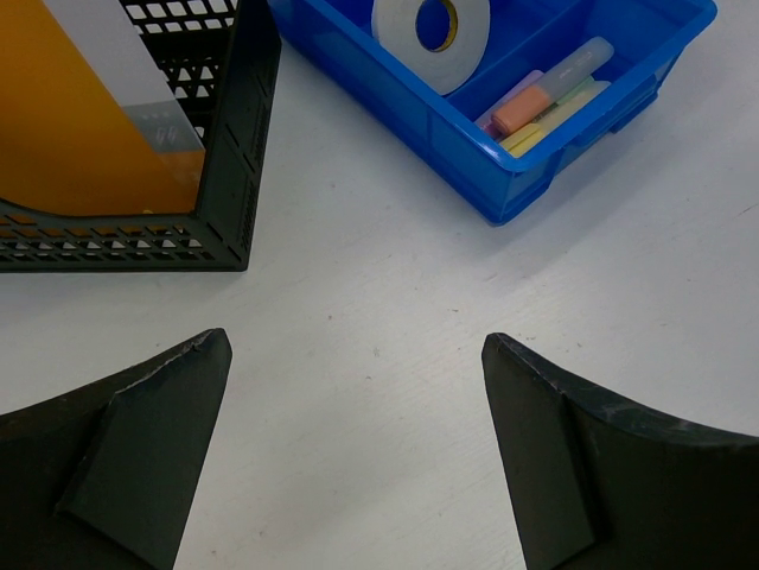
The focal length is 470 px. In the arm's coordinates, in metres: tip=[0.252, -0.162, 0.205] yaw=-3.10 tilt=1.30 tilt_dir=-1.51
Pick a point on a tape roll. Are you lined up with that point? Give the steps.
Tape roll: pixel (446, 65)
Going straight down, the gripper lands at: (389, 423)
Gap right in the picture ≈ 0.054 m
Gap up in the picture ≈ 0.282 m
Picture right, in the arm's axes = (cos(yaw), sin(yaw)) = (cos(-3.10), sin(-3.10)) = (-0.999, -0.042)
Picture up, in the arm's axes = (-sin(yaw), cos(yaw)) = (0.042, -0.999)
Move = gap right × picture right + gap up × picture up = 0.054 × (-0.999, -0.042) + 0.282 × (0.042, -0.999) = (-0.042, -0.284) m
Target = tip + move = (0.252, -0.162) + (-0.042, -0.284) = (0.210, -0.446) m
Length of the move = √((-0.042)² + (-0.284)²) = 0.287 m
Lined up (within 0.02 m)? 0.287 ≥ 0.02, so no
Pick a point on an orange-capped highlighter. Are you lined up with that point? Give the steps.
Orange-capped highlighter: pixel (597, 52)
Going straight down, the gripper lands at: (389, 423)
Gap right in the picture ≈ 0.174 m
Gap up in the picture ≈ 0.279 m
Picture right, in the arm's axes = (cos(yaw), sin(yaw)) = (cos(-3.10), sin(-3.10)) = (-0.999, -0.042)
Picture up, in the arm's axes = (-sin(yaw), cos(yaw)) = (0.042, -0.999)
Move = gap right × picture right + gap up × picture up = 0.174 × (-0.999, -0.042) + 0.279 × (0.042, -0.999) = (-0.162, -0.286) m
Target = tip + move = (0.252, -0.162) + (-0.162, -0.286) = (0.090, -0.448) m
Length of the move = √((-0.162)² + (-0.286)²) = 0.329 m
Lined up (within 0.02 m)? 0.329 ≥ 0.02, so no
